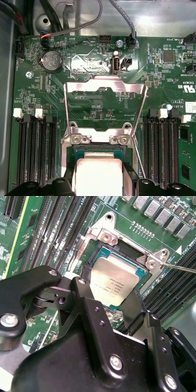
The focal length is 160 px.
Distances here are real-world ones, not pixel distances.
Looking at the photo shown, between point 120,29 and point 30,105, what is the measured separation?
5.19 inches

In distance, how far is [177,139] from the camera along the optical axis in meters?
0.162

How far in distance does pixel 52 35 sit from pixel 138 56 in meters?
0.090

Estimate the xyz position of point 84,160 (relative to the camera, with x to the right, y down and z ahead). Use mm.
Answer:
(-12, 56, 142)

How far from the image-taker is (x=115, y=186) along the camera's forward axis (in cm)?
13.5

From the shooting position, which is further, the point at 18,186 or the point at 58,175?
the point at 58,175

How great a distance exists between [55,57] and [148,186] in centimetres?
13.7

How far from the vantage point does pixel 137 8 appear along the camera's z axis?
194 millimetres

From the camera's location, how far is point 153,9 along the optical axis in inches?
7.69

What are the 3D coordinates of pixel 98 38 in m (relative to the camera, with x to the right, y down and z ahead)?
(0.000, -0.063, 0.174)

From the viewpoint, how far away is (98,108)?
6.54 inches

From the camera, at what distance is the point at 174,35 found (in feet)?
0.632

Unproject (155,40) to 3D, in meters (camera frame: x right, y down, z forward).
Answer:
(0.061, -0.061, 0.177)

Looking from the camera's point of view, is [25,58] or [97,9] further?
[97,9]

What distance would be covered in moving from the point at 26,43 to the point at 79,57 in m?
0.059

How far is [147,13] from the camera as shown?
19.4cm

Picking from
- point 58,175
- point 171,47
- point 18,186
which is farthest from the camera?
point 171,47

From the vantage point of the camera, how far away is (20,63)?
166mm

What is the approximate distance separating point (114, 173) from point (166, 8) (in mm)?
191

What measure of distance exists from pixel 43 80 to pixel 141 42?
0.368 feet

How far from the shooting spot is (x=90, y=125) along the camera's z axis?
0.164 meters

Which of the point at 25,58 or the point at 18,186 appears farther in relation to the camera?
the point at 25,58

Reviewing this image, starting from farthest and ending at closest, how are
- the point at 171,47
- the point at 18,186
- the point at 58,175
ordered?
the point at 171,47
the point at 58,175
the point at 18,186
